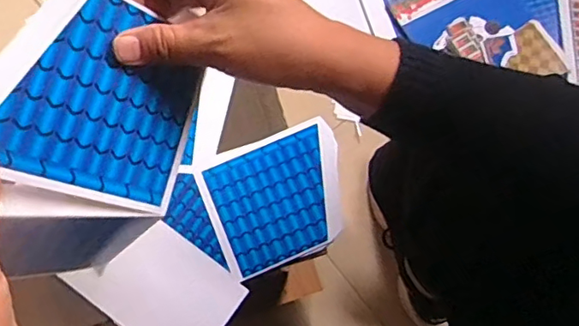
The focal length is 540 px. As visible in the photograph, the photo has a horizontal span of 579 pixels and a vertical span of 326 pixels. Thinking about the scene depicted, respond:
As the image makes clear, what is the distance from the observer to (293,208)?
51.5 cm

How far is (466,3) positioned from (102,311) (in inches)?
28.95

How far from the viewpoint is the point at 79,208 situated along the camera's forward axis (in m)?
0.320

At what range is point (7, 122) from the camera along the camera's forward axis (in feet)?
0.909

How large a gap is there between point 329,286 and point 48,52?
627 millimetres

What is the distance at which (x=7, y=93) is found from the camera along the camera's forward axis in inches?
10.79

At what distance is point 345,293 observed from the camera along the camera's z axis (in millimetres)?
830

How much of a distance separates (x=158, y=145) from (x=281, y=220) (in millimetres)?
197

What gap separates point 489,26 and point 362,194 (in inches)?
13.90

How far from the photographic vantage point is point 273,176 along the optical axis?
1.715 ft

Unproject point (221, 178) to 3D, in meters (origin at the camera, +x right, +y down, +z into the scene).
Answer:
(-0.065, 0.015, 0.522)

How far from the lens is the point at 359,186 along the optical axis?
82.0cm

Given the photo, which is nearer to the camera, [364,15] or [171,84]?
[171,84]

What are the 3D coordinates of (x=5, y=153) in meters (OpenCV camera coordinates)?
(-0.146, -0.005, 0.280)

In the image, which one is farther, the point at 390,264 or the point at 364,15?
the point at 364,15

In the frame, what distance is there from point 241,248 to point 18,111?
0.887ft

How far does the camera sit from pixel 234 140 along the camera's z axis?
531 mm

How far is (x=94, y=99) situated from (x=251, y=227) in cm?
23.9

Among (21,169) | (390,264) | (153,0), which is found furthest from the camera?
(390,264)

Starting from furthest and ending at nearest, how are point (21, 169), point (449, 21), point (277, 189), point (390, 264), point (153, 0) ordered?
point (449, 21) → point (390, 264) → point (277, 189) → point (153, 0) → point (21, 169)

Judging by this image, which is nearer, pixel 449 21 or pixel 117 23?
pixel 117 23

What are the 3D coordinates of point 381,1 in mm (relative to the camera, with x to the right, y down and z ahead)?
(155, -271, 912)

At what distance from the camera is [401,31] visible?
0.909m
